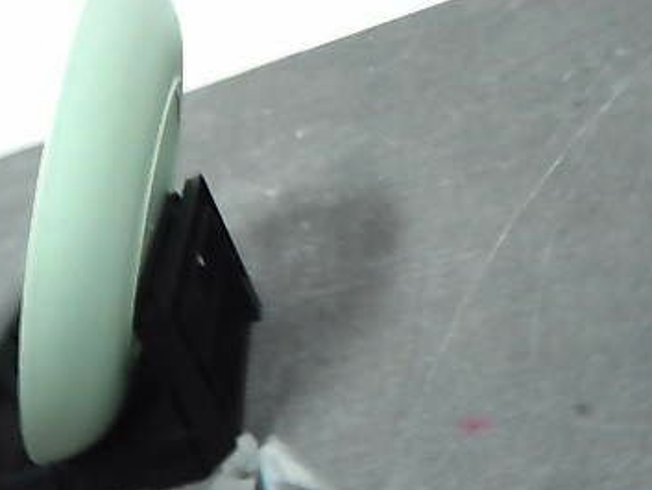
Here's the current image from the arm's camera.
**Question:** What's the as-the-crow-flies distance from the spot at pixel (220, 95) to the green plate located at (100, 217)?
**Answer:** 510 millimetres

**Question:** how far away is the spot at pixel (220, 95) from the camera in this shot
**Answer:** 739 millimetres

**Question:** Give me the range from the camera to the spot at pixel (431, 187).
**Answer:** 467 millimetres

**Question:** What distance separates the green plate located at (100, 217) from the camera?
**Answer:** 245 millimetres

**Question:** Range to the spot at pixel (434, 145)?
**Answer:** 509 millimetres

**Question:** Tell me how far into the scene the spot at pixel (575, 117) sits, measured from the camera.
**Answer:** 479 millimetres

